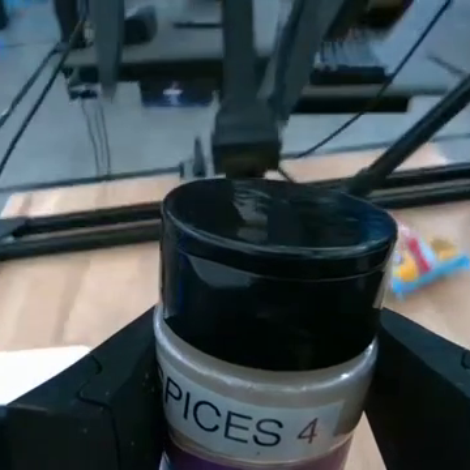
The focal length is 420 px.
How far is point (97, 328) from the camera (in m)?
0.475
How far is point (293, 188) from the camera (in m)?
0.094
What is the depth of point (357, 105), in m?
0.789
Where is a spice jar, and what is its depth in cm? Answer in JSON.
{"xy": [270, 325], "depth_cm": 6.7}
